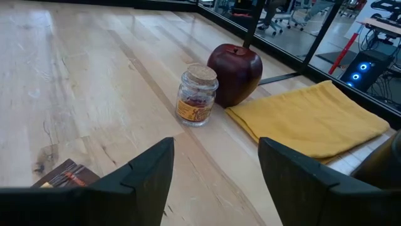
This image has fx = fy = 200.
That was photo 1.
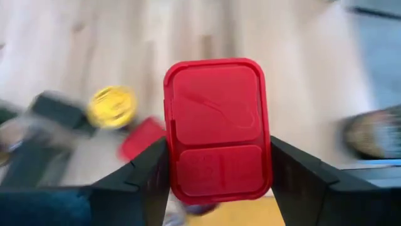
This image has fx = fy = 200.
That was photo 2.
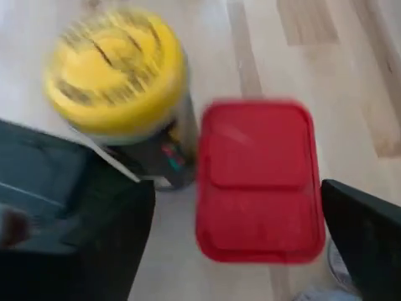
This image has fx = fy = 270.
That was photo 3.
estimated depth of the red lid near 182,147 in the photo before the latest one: 0.092 meters
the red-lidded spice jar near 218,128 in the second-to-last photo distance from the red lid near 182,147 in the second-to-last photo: 0.019 meters
